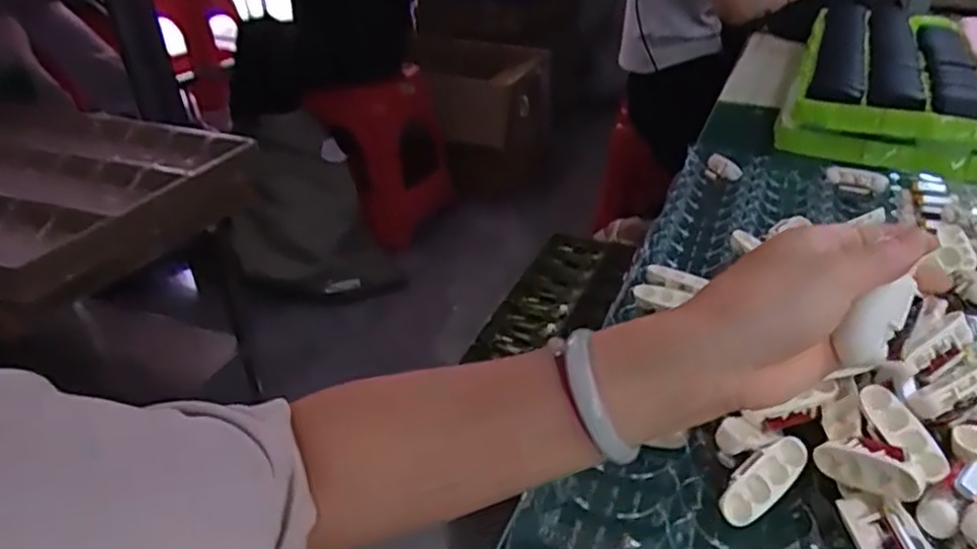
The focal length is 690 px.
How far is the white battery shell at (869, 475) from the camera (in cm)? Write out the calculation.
Edge pixels: (815, 448), (921, 496)
True size ~ 6.4 cm
Size in pixels = sqrt((921 - 815)**2 + (496 - 448)**2) = 116 px
Depth = focal length * true size / size in pixels = 690 * 6.4 / 116 = 38.1 cm
